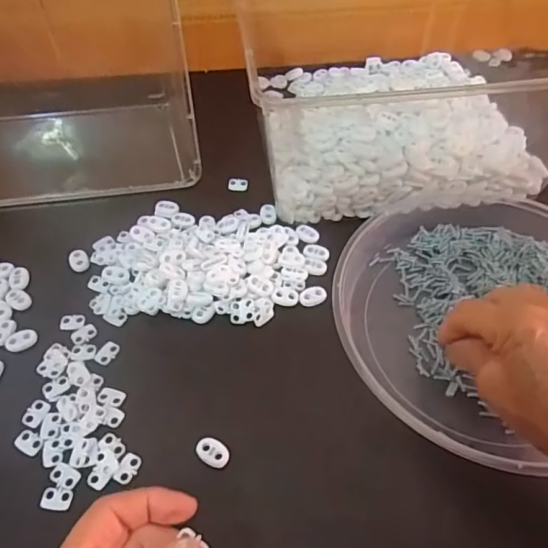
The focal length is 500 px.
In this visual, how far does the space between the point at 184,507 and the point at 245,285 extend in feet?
0.601

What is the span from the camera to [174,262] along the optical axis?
40.8cm

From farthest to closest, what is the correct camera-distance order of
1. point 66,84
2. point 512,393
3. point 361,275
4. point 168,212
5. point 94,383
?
point 66,84
point 168,212
point 361,275
point 94,383
point 512,393

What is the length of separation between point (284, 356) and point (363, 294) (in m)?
0.084

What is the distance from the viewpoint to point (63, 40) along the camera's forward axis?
58.1cm

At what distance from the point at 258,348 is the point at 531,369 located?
0.638ft

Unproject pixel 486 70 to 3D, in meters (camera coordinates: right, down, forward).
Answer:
(0.275, -0.264, 0.643)

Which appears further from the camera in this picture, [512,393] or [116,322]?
[116,322]

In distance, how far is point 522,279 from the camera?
16.42 inches

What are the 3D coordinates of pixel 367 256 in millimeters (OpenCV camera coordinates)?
(81, -15, 428)

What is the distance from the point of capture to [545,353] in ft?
0.859

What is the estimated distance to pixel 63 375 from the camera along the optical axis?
36.3cm

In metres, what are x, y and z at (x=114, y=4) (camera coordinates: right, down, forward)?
(-0.183, -0.310, 0.569)

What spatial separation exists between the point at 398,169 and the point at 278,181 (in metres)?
0.102

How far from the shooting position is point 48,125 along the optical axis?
0.584 m

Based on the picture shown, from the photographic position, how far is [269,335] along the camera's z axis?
0.392 meters

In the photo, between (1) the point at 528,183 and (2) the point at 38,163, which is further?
(2) the point at 38,163

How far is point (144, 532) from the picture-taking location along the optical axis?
0.253m

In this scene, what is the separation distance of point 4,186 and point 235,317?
0.360m

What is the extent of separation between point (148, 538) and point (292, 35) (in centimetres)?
58.0

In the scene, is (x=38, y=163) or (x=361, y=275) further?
(x=38, y=163)

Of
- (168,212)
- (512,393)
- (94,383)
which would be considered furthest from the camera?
(168,212)

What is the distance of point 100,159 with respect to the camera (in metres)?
0.592
